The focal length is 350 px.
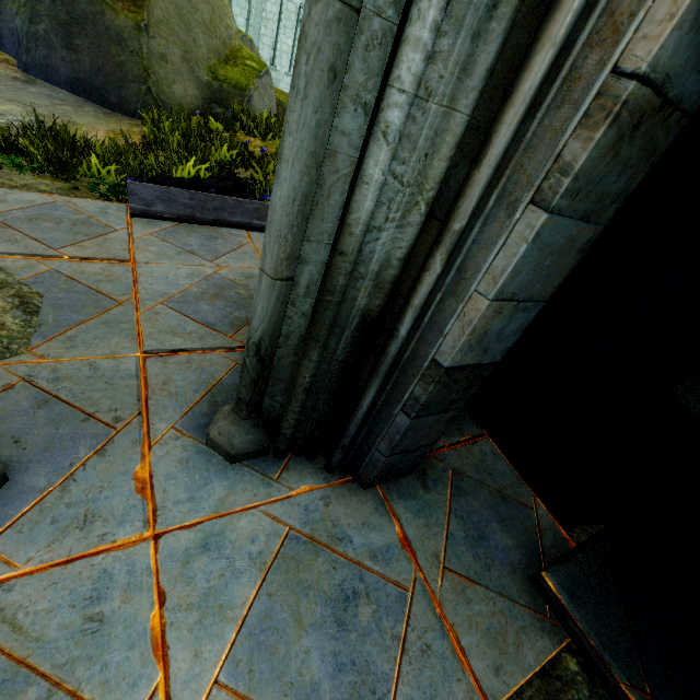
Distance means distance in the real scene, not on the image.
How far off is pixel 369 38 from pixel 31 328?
2.35 meters

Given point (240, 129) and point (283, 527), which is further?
point (240, 129)

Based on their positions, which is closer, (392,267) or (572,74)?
(572,74)

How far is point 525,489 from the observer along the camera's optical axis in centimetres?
232

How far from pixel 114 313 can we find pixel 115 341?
0.94ft

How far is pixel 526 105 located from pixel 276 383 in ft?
4.52

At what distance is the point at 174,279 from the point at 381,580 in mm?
2545

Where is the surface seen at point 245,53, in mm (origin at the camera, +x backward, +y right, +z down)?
(-9633, -2875, -8173)

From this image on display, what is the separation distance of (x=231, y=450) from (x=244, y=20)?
77.9ft

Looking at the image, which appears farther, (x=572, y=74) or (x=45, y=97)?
(x=45, y=97)

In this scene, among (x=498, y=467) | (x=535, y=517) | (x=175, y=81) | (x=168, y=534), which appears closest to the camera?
(x=168, y=534)

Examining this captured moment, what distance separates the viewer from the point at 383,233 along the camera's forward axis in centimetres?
116

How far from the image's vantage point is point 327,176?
1105 millimetres

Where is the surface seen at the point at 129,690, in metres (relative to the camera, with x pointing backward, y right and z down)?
(-1.14, -0.72, 1.11)

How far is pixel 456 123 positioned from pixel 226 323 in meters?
2.10

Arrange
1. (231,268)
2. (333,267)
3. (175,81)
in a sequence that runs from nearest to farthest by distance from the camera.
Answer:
1. (333,267)
2. (231,268)
3. (175,81)

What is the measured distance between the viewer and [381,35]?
911mm

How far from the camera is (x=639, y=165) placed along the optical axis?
1.03 metres

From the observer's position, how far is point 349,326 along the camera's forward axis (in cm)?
141

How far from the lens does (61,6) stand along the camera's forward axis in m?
6.74

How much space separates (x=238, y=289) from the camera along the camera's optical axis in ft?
9.80

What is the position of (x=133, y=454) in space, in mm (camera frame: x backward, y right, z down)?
(-1709, -1055, 510)

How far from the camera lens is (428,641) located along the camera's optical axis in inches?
59.4
